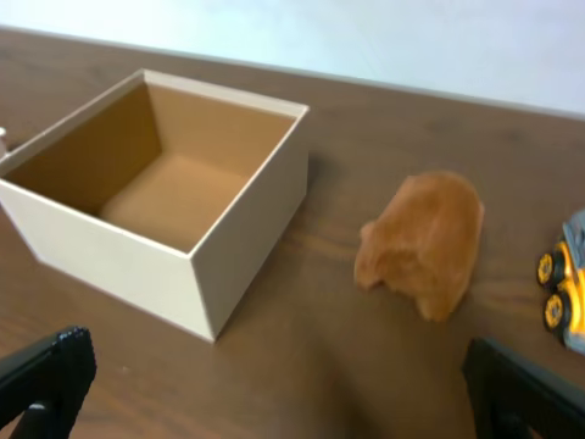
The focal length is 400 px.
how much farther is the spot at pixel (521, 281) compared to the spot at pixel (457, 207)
6.1 centimetres.
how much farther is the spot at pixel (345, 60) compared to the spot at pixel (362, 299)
25.7 centimetres.
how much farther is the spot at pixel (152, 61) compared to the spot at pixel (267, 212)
31.9 centimetres.
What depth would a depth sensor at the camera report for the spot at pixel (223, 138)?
39.9 centimetres.
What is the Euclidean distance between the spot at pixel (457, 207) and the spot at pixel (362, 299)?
10.4 centimetres.
